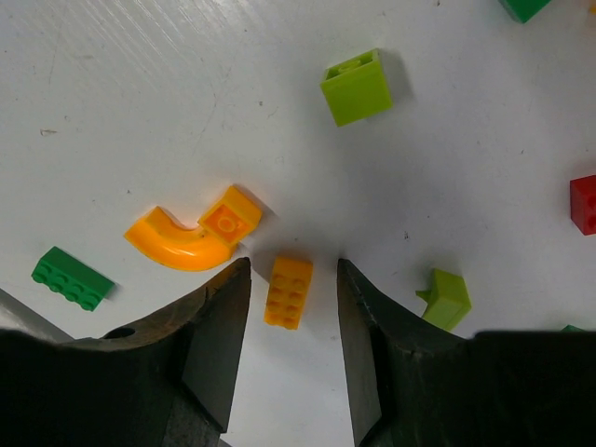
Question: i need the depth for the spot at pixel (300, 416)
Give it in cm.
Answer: 22.3

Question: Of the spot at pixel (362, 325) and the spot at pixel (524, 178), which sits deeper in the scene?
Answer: spot at pixel (524, 178)

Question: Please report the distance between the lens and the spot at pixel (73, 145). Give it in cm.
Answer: 13.4

